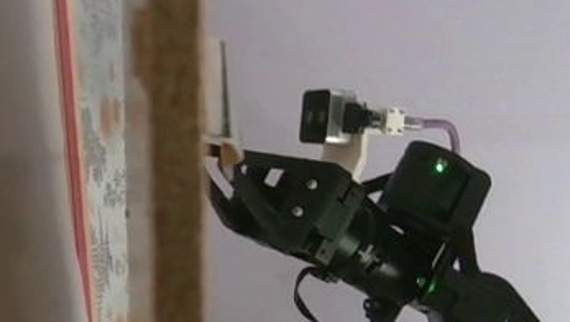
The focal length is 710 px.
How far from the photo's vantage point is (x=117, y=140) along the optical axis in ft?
2.102

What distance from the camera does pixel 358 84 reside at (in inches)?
31.96

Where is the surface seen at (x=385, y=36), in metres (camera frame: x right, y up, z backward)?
(0.102, 0.131, -0.809)

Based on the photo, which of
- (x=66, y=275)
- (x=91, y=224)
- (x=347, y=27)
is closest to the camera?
(x=66, y=275)

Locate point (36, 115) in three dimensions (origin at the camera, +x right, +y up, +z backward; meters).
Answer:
(-0.156, 0.029, -0.432)

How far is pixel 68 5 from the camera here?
491 millimetres

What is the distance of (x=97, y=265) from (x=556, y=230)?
0.514m

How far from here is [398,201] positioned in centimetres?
57.2

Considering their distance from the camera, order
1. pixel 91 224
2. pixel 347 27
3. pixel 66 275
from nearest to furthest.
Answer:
pixel 66 275 → pixel 91 224 → pixel 347 27

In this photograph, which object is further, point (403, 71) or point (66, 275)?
point (403, 71)

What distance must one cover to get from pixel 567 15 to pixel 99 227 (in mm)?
540

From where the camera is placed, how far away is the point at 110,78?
2.076 feet

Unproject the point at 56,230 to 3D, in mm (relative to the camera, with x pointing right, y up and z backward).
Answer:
(-153, -46, -458)

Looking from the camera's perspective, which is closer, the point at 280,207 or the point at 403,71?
the point at 280,207

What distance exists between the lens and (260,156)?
49.1 cm

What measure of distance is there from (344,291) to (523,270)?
194 millimetres

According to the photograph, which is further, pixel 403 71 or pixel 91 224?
pixel 403 71

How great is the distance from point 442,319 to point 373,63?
0.337 metres

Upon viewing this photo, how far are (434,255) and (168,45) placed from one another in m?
0.532

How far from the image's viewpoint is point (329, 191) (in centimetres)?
49.6

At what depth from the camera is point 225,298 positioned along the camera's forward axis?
32.43 inches

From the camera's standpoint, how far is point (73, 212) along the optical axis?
0.495m

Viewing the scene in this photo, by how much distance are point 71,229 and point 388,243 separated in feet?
0.797
